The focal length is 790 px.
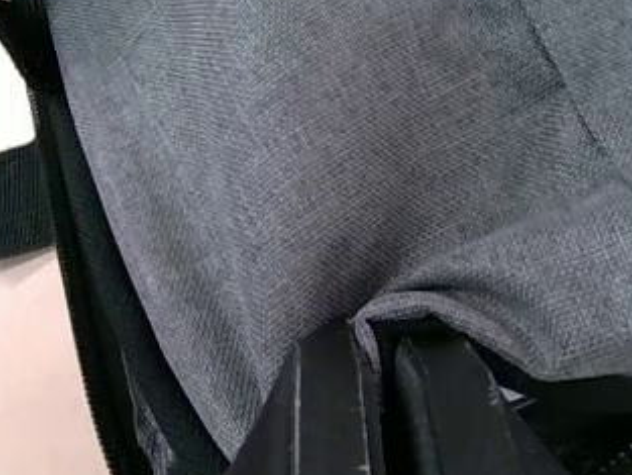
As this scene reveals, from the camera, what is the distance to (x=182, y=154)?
110 mm

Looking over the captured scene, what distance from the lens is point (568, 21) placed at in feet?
0.330

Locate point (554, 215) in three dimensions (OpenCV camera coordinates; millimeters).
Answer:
(27, -2, 90)

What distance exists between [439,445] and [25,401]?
6.30 inches

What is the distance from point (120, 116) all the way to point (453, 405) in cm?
7.3

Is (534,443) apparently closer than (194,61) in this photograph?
Yes

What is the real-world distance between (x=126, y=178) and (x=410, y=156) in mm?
44

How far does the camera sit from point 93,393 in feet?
0.446

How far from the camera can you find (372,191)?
0.099 metres

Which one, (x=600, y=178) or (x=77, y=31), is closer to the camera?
(x=600, y=178)

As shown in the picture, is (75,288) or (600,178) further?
(75,288)

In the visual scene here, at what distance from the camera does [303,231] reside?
0.098 m

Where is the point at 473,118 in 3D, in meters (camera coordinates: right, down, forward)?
(0.020, -0.015, 0.101)

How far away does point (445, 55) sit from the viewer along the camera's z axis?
4.02 inches

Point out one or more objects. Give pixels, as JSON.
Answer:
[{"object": "black zipper", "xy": [110, 378]}]

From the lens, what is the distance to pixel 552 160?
0.321ft

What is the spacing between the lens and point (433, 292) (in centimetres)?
8.5
